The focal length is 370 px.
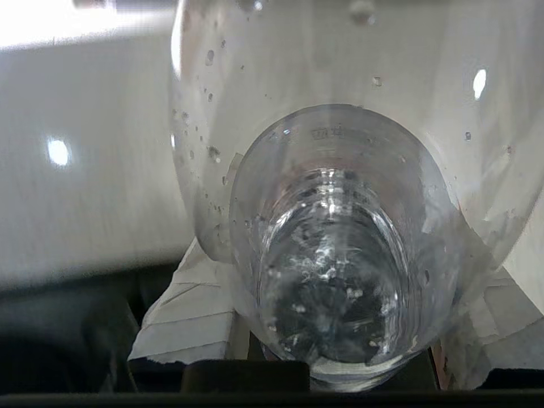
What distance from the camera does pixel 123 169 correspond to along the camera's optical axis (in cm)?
27.6

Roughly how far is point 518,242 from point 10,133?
1.242ft

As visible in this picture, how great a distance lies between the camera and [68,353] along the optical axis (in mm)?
232

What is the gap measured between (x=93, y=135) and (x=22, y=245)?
92 millimetres

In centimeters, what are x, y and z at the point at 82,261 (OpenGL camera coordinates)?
(-12.5, -3.8, -25.3)

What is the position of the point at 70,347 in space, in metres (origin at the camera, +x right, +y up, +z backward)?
(-0.123, -0.088, -0.233)

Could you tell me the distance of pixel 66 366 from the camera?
0.23 metres

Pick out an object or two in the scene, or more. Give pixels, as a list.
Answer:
- bottle (332, 226)

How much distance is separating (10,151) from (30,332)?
13.8 cm

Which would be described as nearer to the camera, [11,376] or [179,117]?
[11,376]

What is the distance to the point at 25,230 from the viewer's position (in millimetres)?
265

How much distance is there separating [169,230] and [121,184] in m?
0.05

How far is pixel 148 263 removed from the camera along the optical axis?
24.8 centimetres

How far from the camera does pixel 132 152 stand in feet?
0.92

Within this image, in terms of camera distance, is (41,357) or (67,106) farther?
(67,106)

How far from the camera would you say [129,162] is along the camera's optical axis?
27.8 cm

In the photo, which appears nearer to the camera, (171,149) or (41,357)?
(41,357)

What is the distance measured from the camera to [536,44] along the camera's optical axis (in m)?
0.27
